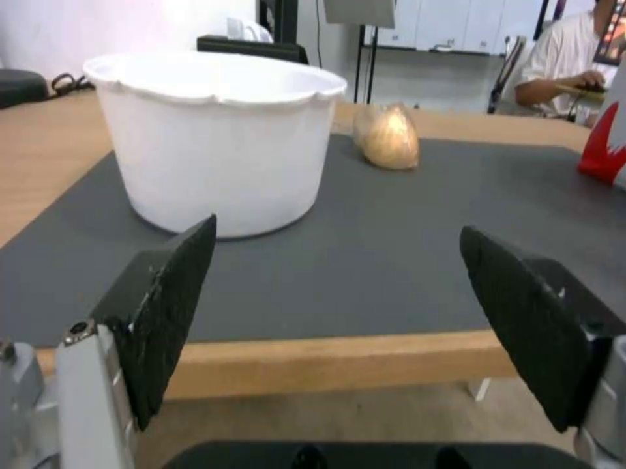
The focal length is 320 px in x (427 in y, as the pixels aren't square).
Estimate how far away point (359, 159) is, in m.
0.470
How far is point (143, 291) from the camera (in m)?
0.085
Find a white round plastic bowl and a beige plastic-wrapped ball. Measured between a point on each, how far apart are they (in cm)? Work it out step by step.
White round plastic bowl: at (220, 134), depth ≈ 22.6 cm
Beige plastic-wrapped ball: at (385, 135), depth ≈ 42.4 cm
Offset in the image plane ≈ 17.0 cm
Depth offset = 42.4 - 22.6 = 19.8 cm
Distance = sqrt(offset in the image plane^2 + depth offset^2) = sqrt(17.0^2 + 19.8^2) = 26.1 cm
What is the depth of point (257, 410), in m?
1.061
